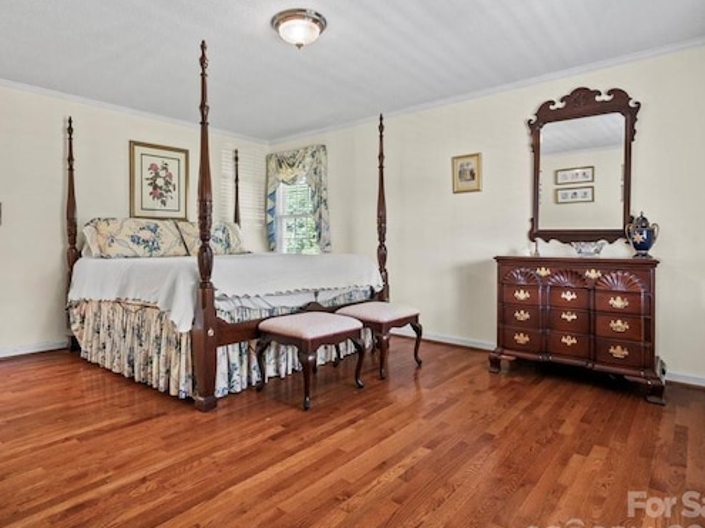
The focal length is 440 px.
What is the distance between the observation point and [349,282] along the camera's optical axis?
145 inches

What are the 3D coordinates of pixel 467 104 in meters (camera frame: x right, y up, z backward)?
(1.07, 1.49, -4.27)

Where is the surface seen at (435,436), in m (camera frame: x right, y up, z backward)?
(0.42, -0.89, -2.29)

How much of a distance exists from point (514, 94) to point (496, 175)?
70cm

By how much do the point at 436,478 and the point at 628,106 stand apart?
313 centimetres

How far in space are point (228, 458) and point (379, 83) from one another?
10.6ft

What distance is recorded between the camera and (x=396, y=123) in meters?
4.73

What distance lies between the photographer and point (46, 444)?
6.75ft

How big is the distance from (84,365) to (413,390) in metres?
2.70

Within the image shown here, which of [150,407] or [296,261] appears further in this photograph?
[296,261]

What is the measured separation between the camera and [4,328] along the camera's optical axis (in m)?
3.62

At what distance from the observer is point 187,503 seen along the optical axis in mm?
1622

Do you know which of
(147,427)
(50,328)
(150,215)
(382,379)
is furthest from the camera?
(150,215)

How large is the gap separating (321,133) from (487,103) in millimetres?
2031

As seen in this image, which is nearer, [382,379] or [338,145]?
[382,379]

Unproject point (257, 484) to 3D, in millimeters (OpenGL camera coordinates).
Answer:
(-396, -908, -1775)

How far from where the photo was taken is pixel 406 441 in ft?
7.26

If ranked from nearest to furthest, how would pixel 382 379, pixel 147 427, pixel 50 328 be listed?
pixel 147 427
pixel 382 379
pixel 50 328

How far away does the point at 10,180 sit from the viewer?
143 inches

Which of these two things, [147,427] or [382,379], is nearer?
[147,427]

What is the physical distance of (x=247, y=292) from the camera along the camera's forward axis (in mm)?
2890

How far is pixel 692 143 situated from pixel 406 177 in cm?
229

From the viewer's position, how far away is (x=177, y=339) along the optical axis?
9.08ft
